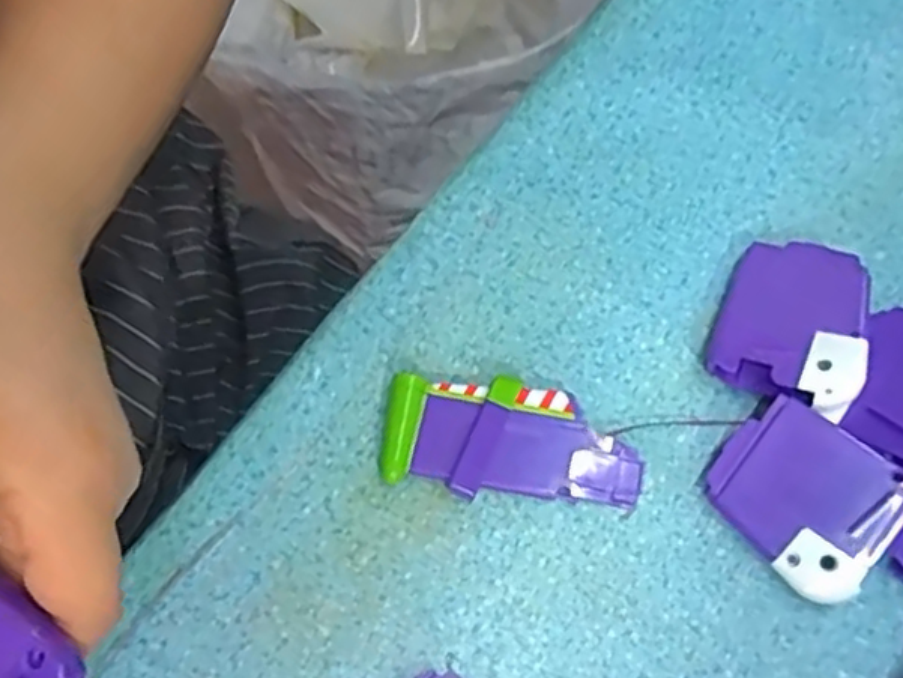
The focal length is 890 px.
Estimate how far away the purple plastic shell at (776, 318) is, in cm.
32.3
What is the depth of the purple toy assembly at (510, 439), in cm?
30.9
